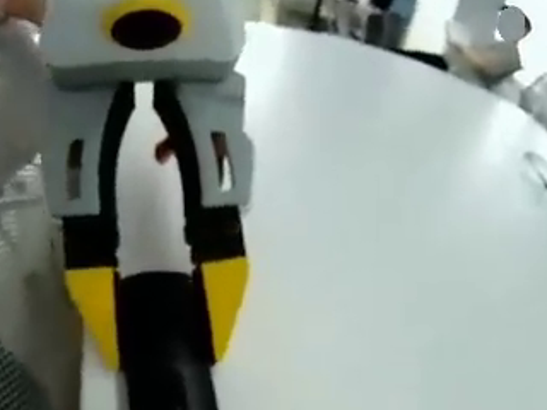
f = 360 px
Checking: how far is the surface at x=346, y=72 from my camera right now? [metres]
0.553
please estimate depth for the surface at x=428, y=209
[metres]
0.305
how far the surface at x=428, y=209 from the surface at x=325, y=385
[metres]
0.201
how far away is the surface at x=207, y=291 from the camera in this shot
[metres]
0.143
